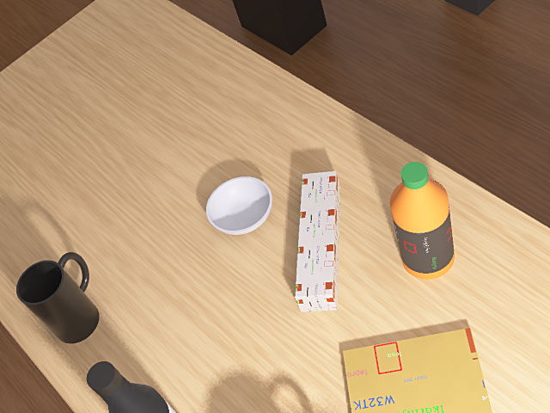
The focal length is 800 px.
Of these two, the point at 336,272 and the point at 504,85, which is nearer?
the point at 336,272

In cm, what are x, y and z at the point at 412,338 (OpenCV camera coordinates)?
(16.7, 16.0, 96.7)

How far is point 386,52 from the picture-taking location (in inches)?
84.83

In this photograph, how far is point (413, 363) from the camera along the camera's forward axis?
3.111 ft

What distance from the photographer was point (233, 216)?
45.51 inches

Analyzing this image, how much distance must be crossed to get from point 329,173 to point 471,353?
1.048 feet

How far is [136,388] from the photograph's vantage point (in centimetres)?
83.4

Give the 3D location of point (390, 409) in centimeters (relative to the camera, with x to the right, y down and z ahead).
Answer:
(13.3, 23.5, 92.2)

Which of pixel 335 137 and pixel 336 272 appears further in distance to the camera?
pixel 335 137

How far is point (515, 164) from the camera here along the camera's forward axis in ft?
6.05

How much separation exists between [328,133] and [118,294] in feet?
1.28

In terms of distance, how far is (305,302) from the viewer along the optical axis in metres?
1.02

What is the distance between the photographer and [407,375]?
0.94m

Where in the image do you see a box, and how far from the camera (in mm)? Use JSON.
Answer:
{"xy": [318, 243], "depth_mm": 1050}

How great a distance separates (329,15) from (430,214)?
4.873 feet

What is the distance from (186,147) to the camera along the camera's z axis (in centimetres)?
126.4

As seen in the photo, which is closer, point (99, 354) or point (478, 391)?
point (478, 391)

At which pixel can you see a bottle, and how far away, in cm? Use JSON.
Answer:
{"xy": [422, 223], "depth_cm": 92.5}

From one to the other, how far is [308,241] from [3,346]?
1.12 meters
